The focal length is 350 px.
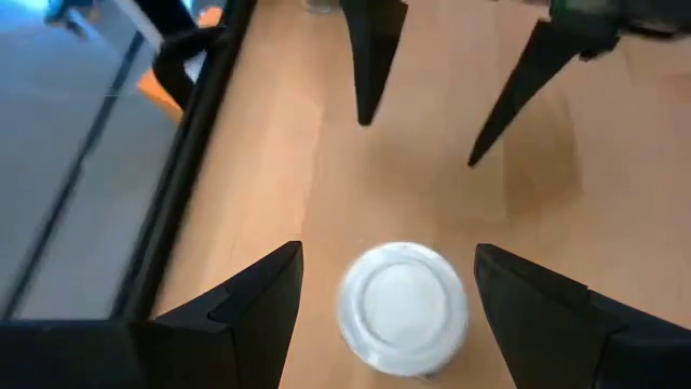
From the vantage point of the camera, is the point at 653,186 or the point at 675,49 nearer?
the point at 653,186

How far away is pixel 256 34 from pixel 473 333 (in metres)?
0.326

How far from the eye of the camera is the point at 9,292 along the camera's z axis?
1.328 metres

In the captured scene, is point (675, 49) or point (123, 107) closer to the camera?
point (675, 49)

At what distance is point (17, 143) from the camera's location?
5.496 ft

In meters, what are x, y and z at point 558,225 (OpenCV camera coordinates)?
(0.133, 0.017, 0.219)

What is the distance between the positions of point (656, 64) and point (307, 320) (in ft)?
1.007

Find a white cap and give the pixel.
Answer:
(402,308)

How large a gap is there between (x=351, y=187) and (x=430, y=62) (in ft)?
0.423

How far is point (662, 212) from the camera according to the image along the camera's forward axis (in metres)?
0.211

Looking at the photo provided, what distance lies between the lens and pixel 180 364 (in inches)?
1.82

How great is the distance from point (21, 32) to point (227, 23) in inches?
103.89

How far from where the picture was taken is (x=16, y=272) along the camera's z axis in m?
1.361

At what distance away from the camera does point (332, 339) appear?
0.217 metres

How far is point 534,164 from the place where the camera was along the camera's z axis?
238 mm

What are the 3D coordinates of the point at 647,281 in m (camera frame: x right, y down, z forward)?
(0.170, 0.047, 0.197)

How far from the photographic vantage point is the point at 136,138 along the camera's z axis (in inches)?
60.44
